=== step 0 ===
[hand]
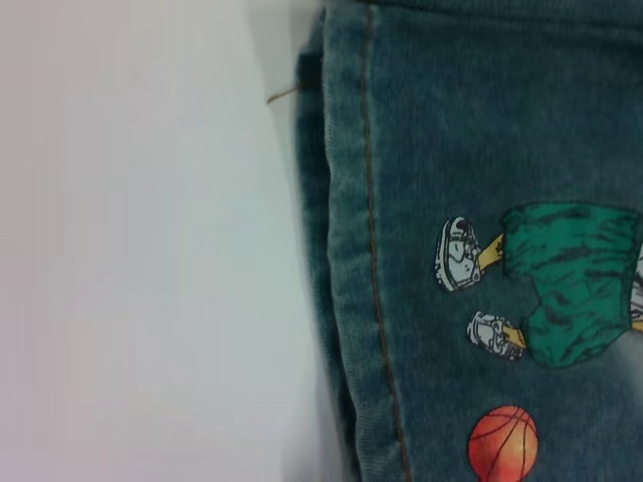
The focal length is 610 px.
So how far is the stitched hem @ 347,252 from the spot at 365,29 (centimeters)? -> About 7.0 centimetres.
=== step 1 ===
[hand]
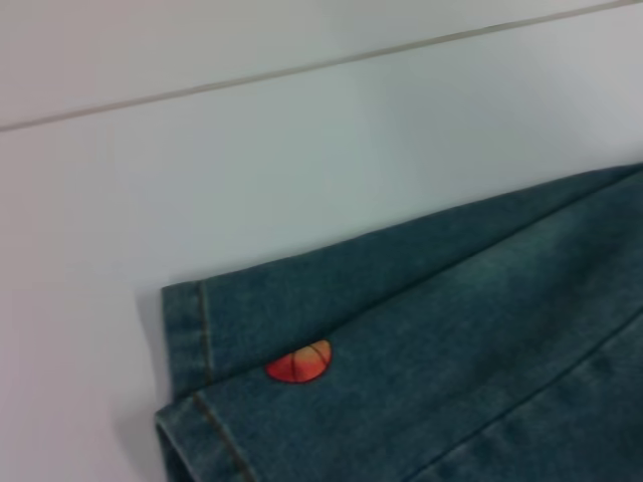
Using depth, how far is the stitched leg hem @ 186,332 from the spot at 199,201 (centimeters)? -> About 6.7 centimetres.
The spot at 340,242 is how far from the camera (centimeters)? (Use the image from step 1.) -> About 29.1 centimetres.
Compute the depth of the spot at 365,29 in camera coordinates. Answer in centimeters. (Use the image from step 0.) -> About 19.2 centimetres.
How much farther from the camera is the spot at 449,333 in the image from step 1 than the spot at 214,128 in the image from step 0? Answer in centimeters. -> 8.6 centimetres.
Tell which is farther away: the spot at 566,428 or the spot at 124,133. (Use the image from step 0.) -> The spot at 566,428.
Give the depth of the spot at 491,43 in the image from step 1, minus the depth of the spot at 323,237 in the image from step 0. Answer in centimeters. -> 16.7 centimetres.
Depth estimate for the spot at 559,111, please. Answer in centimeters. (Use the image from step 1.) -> About 34.5 centimetres.
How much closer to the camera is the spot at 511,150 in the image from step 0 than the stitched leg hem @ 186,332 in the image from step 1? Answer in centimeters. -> 4.0 centimetres.
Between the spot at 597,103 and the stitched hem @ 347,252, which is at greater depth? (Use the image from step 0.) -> The spot at 597,103.
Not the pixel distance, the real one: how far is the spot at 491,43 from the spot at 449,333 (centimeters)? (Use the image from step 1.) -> About 18.9 centimetres.
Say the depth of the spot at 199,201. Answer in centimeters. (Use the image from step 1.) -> About 29.2 centimetres.
